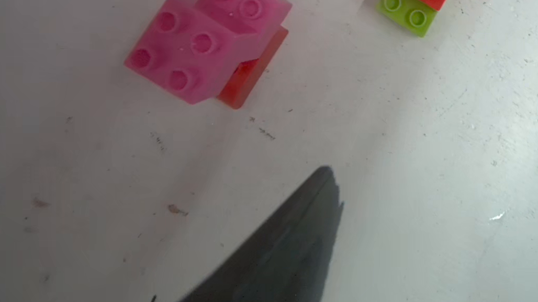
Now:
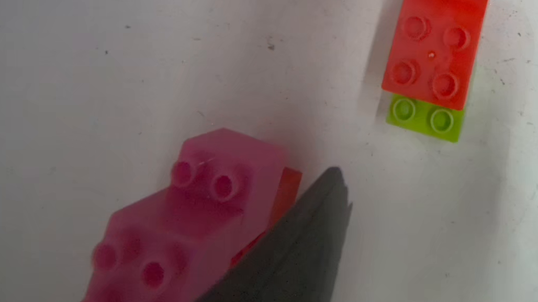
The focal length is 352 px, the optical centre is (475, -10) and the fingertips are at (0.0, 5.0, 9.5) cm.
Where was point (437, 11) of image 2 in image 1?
out of view
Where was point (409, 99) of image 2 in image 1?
out of view
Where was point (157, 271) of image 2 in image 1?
[206, 41]
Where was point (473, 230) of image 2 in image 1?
[411, 107]
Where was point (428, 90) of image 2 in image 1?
out of view
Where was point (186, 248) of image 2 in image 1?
[223, 36]
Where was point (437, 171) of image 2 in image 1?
[396, 59]
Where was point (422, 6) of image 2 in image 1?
out of view
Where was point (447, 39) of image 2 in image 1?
out of view
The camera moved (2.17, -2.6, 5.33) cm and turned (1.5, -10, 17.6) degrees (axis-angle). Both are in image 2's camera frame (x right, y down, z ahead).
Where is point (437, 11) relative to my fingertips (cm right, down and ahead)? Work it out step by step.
Match in image 1: out of view, so can't triangulate
Depth by eye ≈ 13.6 cm
Right of the camera = (x - centre x) × depth / focal length = (437 - 475) × 13.6 / 352 = -1.5 cm
Down from the camera = (y - centre y) × depth / focal length = (11 - (-10)) × 13.6 / 352 = 0.8 cm
From the fingertips = (right, down, depth) - fingertips = (-1.5, 0.8, 13.6) - (0.0, 5.0, 9.5) = (-1.5, -4.2, 4.1) cm
Between the fingers? no
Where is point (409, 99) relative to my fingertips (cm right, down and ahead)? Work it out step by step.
Match in image 1: out of view, so can't triangulate
Depth by eye ≈ 14.2 cm
Right of the camera ≈ -2.7 cm
Down from the camera ≈ 4.1 cm
From the fingertips = (right, down, depth) - fingertips = (-2.7, 4.1, 14.2) - (0.0, 5.0, 9.5) = (-2.7, -0.9, 4.7) cm
Between the fingers? no
